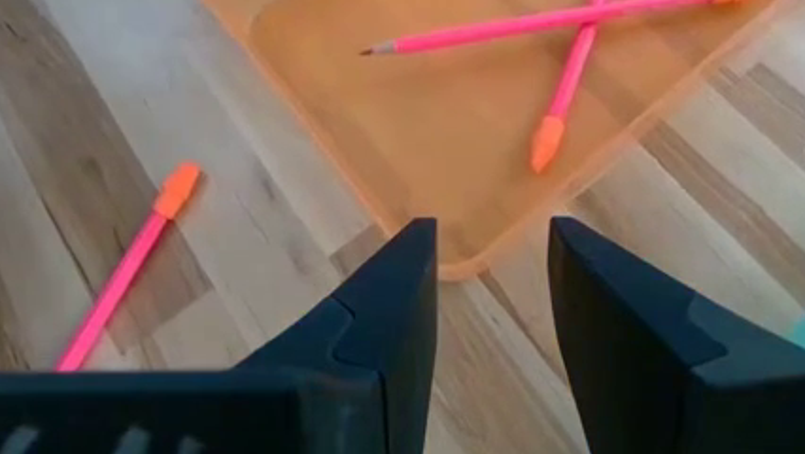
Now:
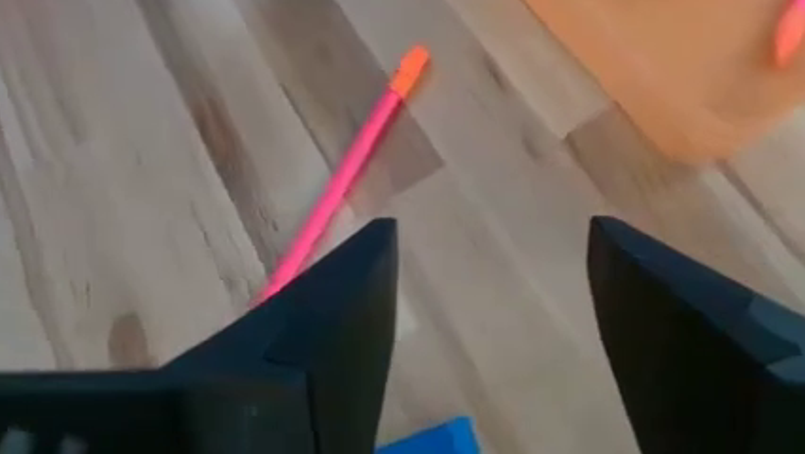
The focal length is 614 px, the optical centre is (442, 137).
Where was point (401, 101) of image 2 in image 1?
[170, 219]
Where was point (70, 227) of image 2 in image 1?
out of view
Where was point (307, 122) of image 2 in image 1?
[69, 244]
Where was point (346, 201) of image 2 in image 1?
[107, 331]
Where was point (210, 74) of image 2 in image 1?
out of view
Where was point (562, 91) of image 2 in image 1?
[333, 202]
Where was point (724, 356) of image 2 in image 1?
on the gripper
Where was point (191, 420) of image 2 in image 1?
on the gripper
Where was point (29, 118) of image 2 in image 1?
out of view
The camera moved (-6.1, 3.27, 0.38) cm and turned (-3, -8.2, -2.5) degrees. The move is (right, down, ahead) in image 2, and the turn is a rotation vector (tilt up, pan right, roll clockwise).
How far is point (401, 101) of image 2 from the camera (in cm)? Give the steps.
Same point in image 1: (170, 219)
Lens distortion: small
Corrected for the turn = (170, 219) rotated by (3, 8.2, 2.5) degrees = (268, 174)
Disparity in x = 268 − 401 = -133 px
Pixels from centre = 268 − 442 = -174 px
Depth = (focal length × move right − pixels from centre × move ahead) / disparity = (614 × (-6.1) − (-174) × 0.38) / (-133) = (-3745.4 − (-66.12)) / (-133) = -3679.28 / (-133) = 27.7 cm
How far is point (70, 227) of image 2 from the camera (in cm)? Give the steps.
Same point in image 1: out of view, so can't triangulate
Depth ≈ 27.9 cm
